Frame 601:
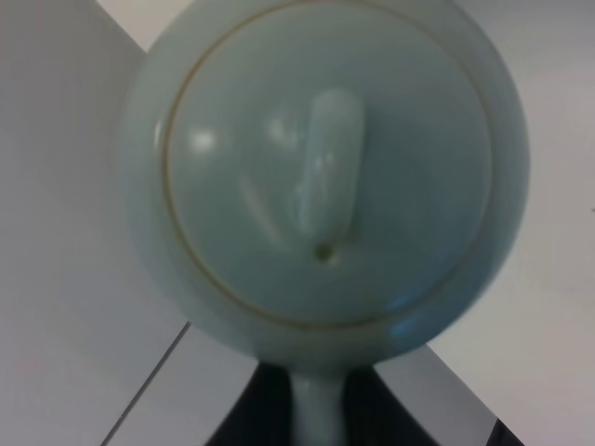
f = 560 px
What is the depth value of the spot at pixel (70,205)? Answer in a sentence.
The distance between the lens and the spot at pixel (70,205) is 16.8 inches.

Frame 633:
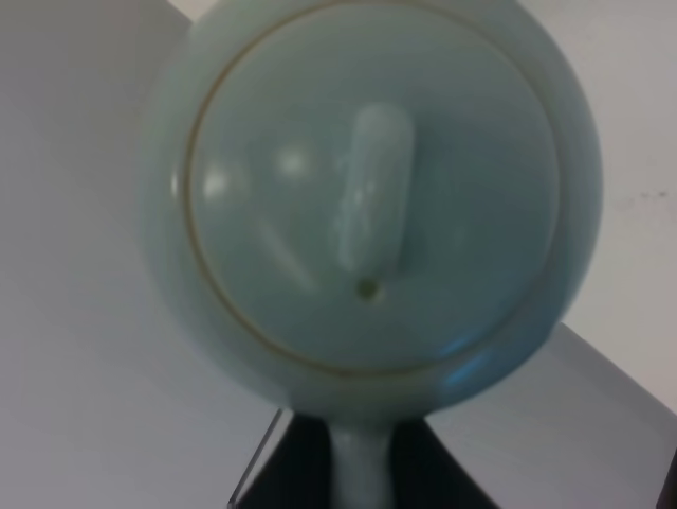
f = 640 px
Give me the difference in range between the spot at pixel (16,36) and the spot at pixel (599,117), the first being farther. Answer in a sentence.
The spot at pixel (16,36) is more remote from the camera than the spot at pixel (599,117) by 2.8 inches.

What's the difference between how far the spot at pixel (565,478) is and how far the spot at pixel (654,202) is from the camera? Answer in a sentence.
The range offset of the spot at pixel (565,478) beyond the spot at pixel (654,202) is 6.4 inches.

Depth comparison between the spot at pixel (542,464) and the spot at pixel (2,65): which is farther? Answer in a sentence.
For the spot at pixel (542,464) versus the spot at pixel (2,65), the deeper object is the spot at pixel (542,464).

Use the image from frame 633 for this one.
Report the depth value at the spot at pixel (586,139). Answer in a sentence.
Measured from the camera, the spot at pixel (586,139) is 8.9 inches away.

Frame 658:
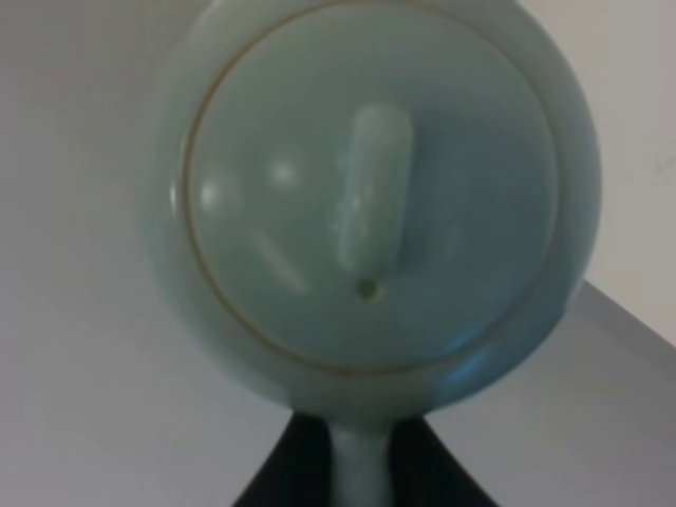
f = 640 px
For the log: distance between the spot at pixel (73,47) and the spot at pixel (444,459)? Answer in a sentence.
The straight-line distance between the spot at pixel (73,47) and the spot at pixel (444,459) is 10.5 inches.

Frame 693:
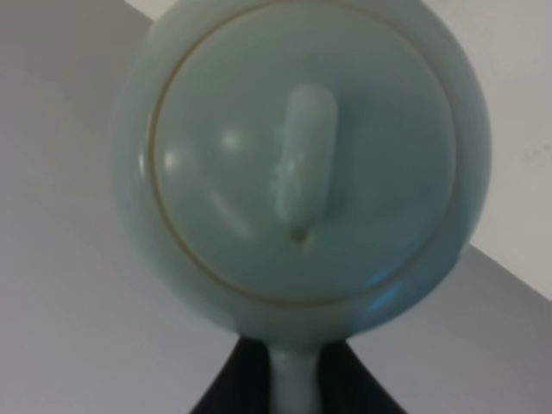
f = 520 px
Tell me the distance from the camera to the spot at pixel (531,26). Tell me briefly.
The spot at pixel (531,26) sits 7.1 inches from the camera.

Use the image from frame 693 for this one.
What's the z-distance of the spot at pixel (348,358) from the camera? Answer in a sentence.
The estimated depth of the spot at pixel (348,358) from the camera is 4.1 inches.

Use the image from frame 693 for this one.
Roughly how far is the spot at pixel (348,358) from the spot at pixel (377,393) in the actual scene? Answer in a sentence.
From the spot at pixel (348,358) to the spot at pixel (377,393) it is 0.5 inches.

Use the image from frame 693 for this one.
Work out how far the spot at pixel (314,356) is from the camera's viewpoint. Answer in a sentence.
The camera depth at the spot at pixel (314,356) is 4.0 inches.

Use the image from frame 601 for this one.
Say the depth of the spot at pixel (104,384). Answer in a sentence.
In camera coordinates, the spot at pixel (104,384) has a depth of 19.3 inches.

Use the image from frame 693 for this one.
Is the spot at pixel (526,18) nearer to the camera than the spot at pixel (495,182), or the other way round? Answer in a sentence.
The nearer to the camera, of the spot at pixel (495,182) and the spot at pixel (526,18), is the spot at pixel (526,18).

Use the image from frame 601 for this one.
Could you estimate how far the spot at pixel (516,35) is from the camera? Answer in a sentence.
The range from the camera to the spot at pixel (516,35) is 6.9 inches.

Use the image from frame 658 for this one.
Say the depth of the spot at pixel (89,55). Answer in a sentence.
The spot at pixel (89,55) has a depth from the camera of 11.5 inches.

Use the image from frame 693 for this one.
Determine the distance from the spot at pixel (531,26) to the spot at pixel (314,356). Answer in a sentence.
The direct distance between the spot at pixel (531,26) and the spot at pixel (314,356) works out to 5.7 inches.

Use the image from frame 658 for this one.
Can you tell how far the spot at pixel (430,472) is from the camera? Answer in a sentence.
From where the picture was taken, the spot at pixel (430,472) is about 3.7 inches away.

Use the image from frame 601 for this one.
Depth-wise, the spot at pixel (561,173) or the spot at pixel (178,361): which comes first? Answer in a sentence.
Of the spot at pixel (561,173) and the spot at pixel (178,361), the camera is closer to the spot at pixel (561,173).

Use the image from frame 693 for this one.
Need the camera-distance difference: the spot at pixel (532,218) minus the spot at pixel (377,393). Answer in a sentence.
The front-to-back separation from the spot at pixel (377,393) back to the spot at pixel (532,218) is 8.1 inches.

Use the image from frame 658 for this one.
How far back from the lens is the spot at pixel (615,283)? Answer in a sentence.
The distance between the lens and the spot at pixel (615,283) is 13.5 inches.

